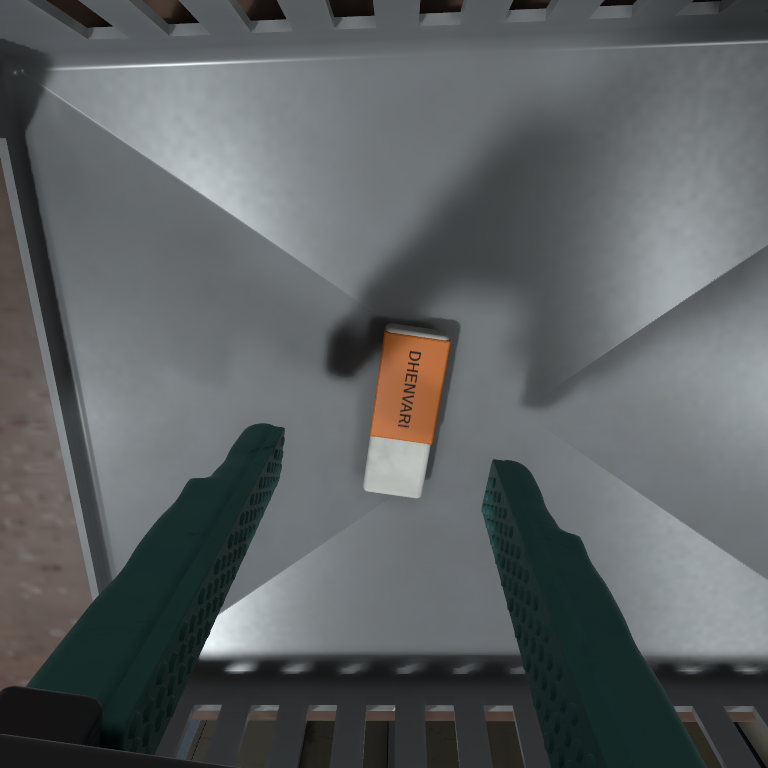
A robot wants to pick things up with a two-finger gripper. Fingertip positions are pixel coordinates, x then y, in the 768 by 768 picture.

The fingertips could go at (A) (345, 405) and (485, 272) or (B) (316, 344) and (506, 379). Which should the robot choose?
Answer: B

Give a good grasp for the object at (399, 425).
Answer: [[342, 400], [466, 417]]

